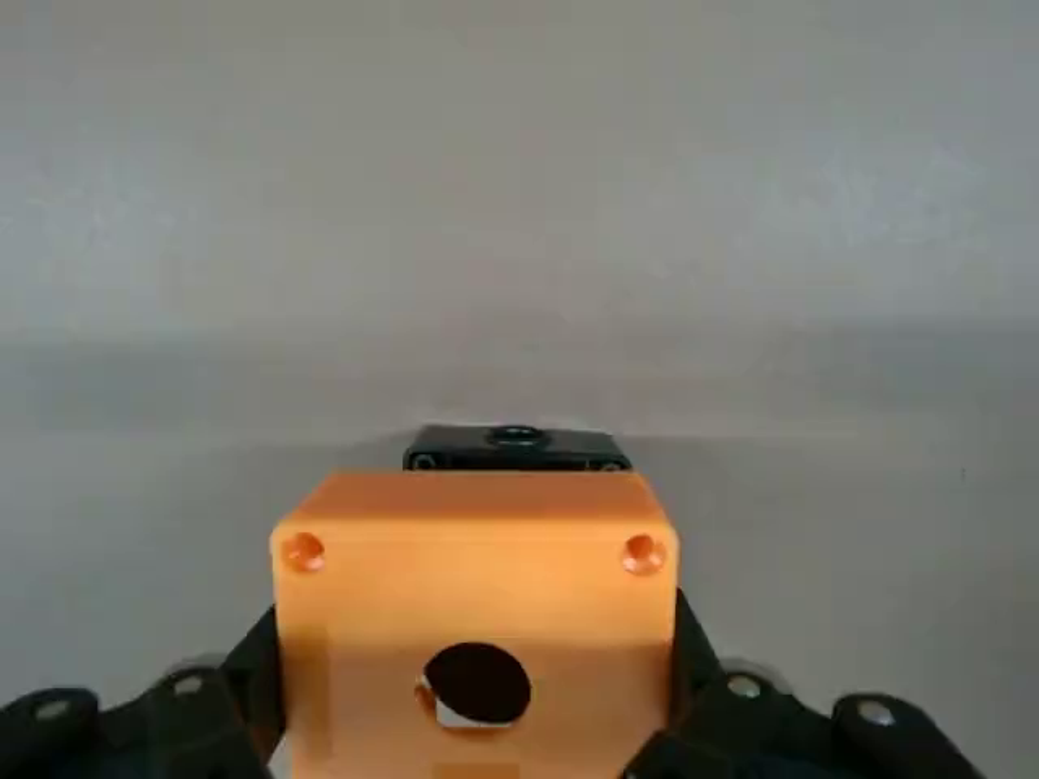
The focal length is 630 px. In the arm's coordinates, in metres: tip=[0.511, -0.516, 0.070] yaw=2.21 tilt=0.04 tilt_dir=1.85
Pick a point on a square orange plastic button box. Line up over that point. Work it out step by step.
Square orange plastic button box: at (478, 620)
Where the gripper would land: (488, 602)
Offset right in the image ~ -0.001 m
Offset up in the image ~ 0.014 m (measured parallel to the ground, though from here the point appears below the landing spot)
Image right, in the arm's axes = (cos(yaw), sin(yaw)) = (cos(2.21), sin(2.21)) = (-0.597, 0.803)
Image up, in the arm's axes = (-sin(yaw), cos(yaw)) = (-0.803, -0.597)
Move = offset right * image right + offset up * image up = -0.001 * (-0.597, 0.803) + 0.014 * (-0.803, -0.597) = (-0.011, -0.009) m
New position = tip + move = (0.511, -0.516) + (-0.011, -0.009) = (0.500, -0.525) m
Length of the move = sqrt((-0.011)**2 + (-0.009)**2) = 0.014 m
Already lined up (within 0.02 m)? 0.014 < 0.02, so yes
